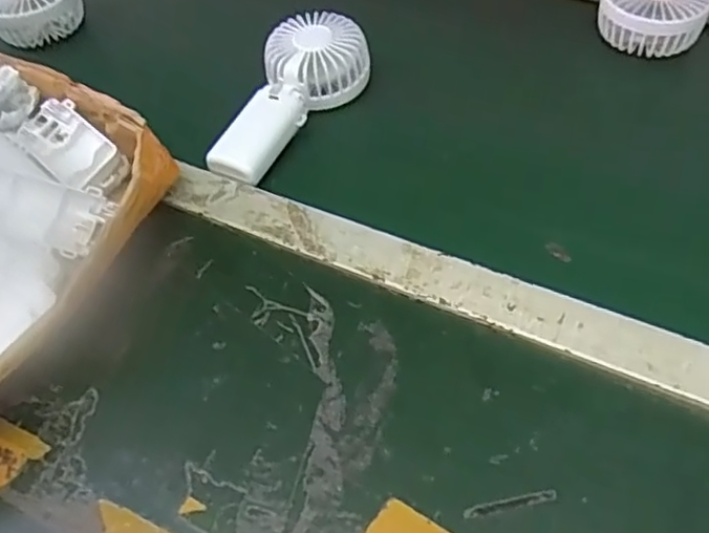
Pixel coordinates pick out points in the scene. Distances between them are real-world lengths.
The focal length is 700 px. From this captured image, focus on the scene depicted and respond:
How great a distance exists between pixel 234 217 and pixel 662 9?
0.40 metres

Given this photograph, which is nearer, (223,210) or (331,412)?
(331,412)

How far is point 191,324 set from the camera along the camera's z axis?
0.46 metres

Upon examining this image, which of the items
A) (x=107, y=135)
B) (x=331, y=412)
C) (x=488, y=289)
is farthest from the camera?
(x=107, y=135)

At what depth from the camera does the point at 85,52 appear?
0.71 meters

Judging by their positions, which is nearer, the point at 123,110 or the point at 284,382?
the point at 284,382

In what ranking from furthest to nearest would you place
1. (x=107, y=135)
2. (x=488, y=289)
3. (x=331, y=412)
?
(x=107, y=135) > (x=488, y=289) > (x=331, y=412)

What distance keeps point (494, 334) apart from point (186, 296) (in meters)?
0.20

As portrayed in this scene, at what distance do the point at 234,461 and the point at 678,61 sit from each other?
0.49 m

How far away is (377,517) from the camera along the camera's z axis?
1.226 ft

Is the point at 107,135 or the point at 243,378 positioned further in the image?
the point at 107,135

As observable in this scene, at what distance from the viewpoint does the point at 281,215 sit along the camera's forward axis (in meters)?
0.51

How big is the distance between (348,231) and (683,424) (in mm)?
241

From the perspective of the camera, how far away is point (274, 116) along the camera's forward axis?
0.55m

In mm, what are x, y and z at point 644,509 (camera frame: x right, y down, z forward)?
(153, 128, 371)

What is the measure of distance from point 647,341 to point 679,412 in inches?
1.81

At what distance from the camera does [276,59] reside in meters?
0.57

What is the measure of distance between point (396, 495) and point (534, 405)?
98 mm

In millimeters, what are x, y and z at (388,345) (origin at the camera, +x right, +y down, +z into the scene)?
(21, 50, 441)

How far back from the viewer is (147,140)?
47.7cm

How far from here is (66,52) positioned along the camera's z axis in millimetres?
700

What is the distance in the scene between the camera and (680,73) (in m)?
0.59

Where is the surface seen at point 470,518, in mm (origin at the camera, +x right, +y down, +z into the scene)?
(62, 134, 373)
